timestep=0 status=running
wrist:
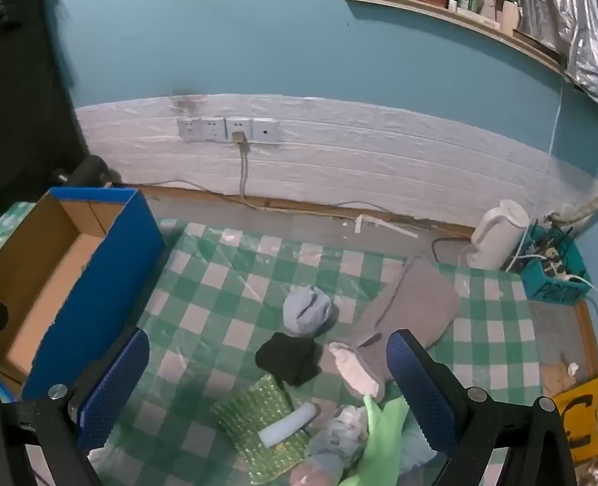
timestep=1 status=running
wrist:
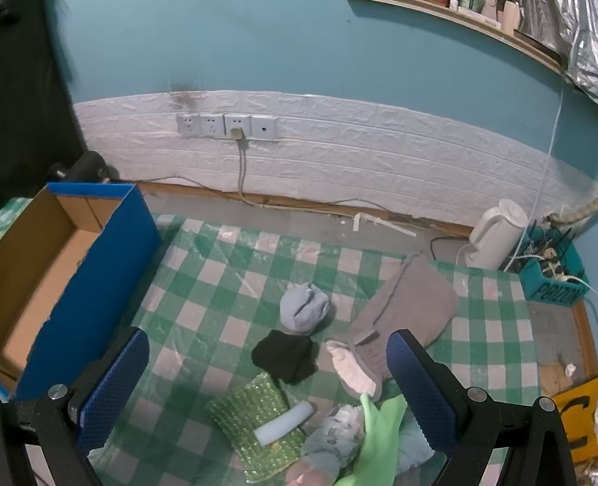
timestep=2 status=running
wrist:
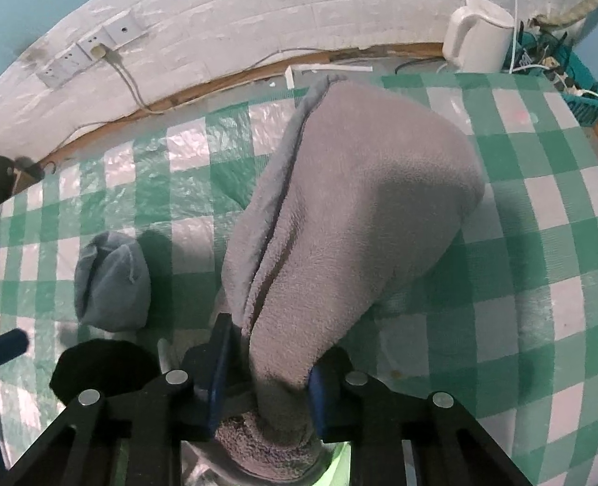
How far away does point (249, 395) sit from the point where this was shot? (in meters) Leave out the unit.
0.096

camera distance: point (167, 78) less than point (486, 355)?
No.

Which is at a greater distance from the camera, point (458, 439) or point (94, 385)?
point (94, 385)

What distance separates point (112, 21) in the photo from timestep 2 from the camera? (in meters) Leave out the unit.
0.419

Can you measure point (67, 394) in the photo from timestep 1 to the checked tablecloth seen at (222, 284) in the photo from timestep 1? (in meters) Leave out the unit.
0.328

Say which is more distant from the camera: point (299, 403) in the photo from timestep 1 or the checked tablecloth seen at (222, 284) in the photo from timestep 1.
checked tablecloth seen at (222, 284) in the photo from timestep 1

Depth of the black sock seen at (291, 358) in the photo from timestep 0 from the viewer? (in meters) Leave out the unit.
0.299

